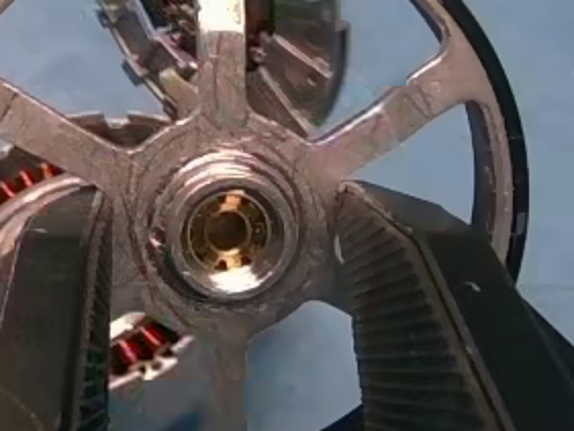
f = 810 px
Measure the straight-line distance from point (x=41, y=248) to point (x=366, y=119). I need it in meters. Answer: 0.05 m
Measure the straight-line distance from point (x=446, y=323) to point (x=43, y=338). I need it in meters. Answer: 0.03 m
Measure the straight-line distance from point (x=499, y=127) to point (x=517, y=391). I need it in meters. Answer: 0.05 m
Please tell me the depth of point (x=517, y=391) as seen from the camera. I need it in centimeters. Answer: 7 cm
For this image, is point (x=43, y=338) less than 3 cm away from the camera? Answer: No
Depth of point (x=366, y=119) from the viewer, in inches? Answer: 4 in
